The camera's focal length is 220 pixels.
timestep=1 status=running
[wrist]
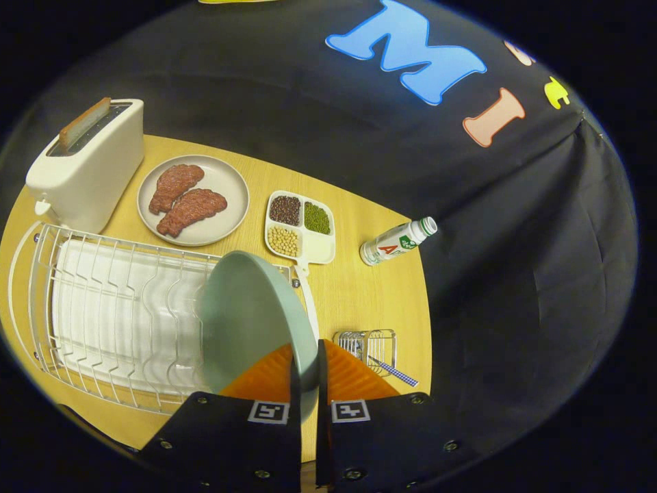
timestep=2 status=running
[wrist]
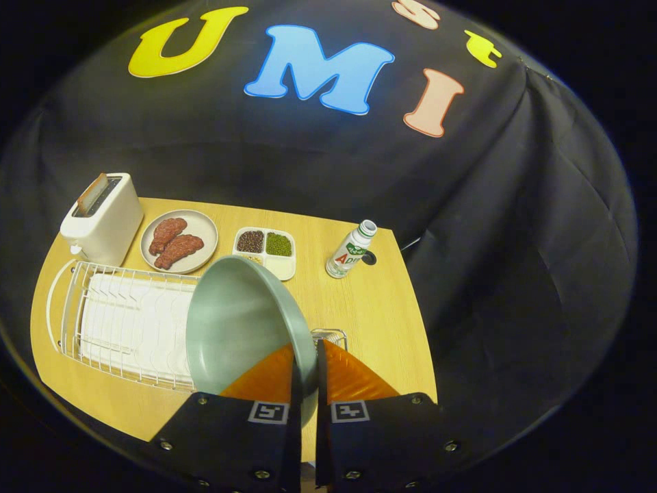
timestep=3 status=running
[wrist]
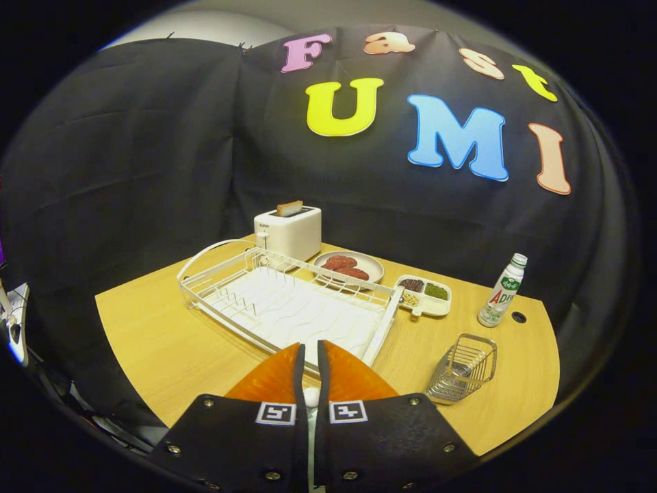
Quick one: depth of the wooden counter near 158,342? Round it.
29 centimetres
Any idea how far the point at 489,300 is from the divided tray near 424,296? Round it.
17 centimetres
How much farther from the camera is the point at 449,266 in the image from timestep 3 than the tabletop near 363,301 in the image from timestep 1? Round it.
26 centimetres
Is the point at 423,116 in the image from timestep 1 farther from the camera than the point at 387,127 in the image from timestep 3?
No
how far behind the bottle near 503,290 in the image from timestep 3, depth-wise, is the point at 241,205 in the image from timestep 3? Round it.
71 centimetres
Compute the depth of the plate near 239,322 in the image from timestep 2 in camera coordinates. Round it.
21 centimetres
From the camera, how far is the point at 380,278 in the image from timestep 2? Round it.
63 centimetres
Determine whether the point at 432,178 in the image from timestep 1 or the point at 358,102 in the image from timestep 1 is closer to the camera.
The point at 358,102 in the image from timestep 1
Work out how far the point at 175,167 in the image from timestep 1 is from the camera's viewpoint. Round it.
33 centimetres
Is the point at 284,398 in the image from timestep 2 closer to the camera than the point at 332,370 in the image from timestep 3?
Yes
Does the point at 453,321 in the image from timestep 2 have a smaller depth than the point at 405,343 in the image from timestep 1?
No
